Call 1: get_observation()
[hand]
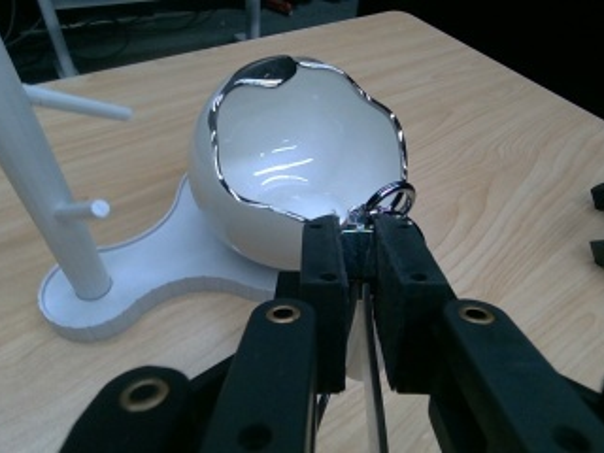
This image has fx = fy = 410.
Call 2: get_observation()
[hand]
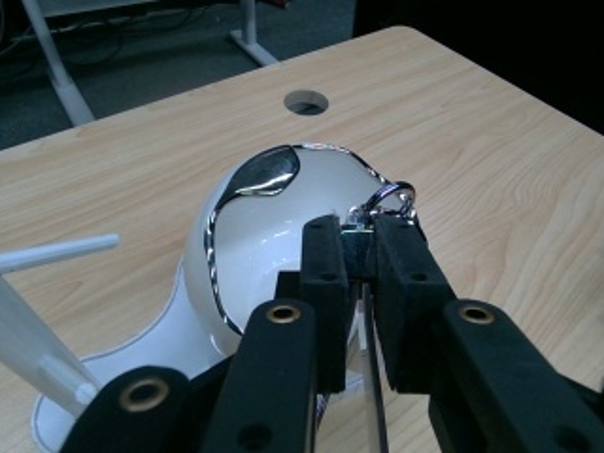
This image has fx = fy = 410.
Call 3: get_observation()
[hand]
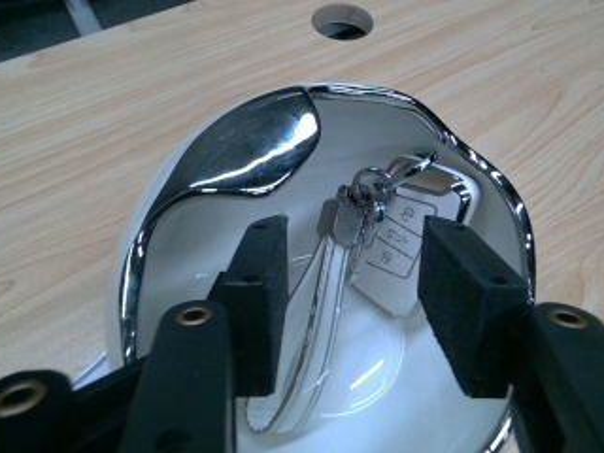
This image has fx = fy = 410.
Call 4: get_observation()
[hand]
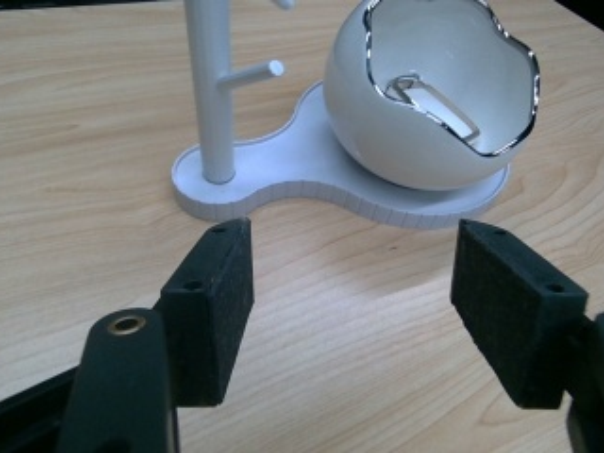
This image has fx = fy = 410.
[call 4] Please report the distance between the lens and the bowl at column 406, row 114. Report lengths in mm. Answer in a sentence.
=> It's 205mm away.
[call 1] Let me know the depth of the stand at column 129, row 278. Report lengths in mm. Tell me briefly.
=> Roughly 291mm.
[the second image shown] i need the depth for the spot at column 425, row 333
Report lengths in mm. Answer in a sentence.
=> It's 77mm away.
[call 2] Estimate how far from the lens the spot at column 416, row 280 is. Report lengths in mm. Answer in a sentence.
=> That's 79mm.
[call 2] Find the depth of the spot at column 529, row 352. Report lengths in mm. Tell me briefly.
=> Roughly 60mm.
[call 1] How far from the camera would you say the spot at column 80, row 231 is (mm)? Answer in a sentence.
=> It's about 237mm away.
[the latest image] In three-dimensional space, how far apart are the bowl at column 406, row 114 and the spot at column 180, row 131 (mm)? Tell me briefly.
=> Somewhere around 174mm.
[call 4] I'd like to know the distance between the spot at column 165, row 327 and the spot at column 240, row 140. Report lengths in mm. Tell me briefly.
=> Straight line: 249mm.
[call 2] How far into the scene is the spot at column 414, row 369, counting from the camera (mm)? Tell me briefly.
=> Estimated at 79mm.
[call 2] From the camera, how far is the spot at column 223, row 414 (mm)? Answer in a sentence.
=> It's 51mm away.
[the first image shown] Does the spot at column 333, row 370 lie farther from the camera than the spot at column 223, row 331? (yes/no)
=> No.
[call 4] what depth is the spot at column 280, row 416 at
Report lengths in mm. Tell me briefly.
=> Roughly 192mm.
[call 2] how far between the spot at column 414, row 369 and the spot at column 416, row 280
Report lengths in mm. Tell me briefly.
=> Close to 17mm.
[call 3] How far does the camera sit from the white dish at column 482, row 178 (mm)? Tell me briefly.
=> Estimated at 138mm.
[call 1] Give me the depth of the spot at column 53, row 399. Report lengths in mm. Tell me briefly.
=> Close to 243mm.
